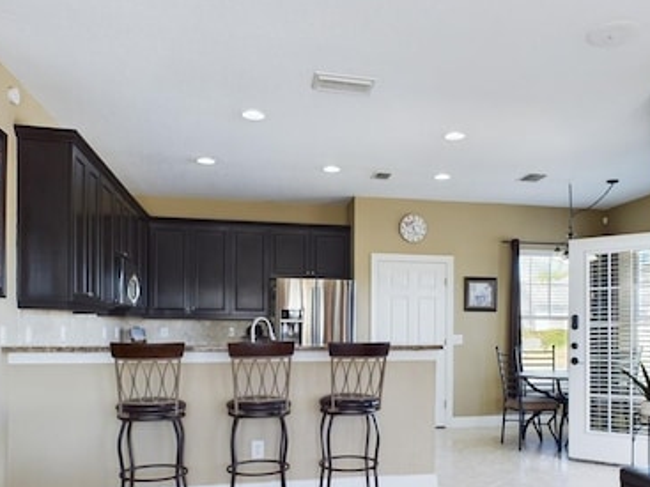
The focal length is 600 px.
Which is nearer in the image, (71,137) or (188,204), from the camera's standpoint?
(71,137)

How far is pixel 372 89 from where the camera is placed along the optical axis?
3785 mm

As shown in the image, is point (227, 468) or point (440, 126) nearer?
point (227, 468)

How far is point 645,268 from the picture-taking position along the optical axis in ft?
15.9

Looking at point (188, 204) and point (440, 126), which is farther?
point (188, 204)

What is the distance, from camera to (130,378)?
3.95 metres

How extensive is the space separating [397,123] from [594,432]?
3170mm

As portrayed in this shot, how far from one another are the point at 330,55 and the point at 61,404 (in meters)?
2.66

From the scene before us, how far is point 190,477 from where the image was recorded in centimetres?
385

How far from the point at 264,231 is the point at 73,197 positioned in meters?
3.30

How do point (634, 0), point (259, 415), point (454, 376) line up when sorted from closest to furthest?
point (634, 0) → point (259, 415) → point (454, 376)

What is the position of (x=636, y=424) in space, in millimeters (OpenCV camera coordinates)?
(2633, 1522, 4701)

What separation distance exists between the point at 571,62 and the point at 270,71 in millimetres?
1700

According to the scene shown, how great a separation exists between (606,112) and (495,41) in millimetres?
1385

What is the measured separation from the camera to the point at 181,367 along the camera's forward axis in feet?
13.0

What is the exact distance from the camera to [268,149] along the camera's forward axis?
5146 millimetres

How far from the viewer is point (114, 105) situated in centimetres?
425

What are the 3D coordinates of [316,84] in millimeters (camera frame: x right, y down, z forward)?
(-37, -951, 3722)

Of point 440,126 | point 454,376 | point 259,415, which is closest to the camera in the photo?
point 259,415

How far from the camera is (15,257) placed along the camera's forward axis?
3758 mm

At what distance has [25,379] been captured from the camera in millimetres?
3795

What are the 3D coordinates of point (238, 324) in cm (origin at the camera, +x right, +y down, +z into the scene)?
(-102, 100, 728)

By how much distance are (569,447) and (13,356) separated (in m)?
4.40
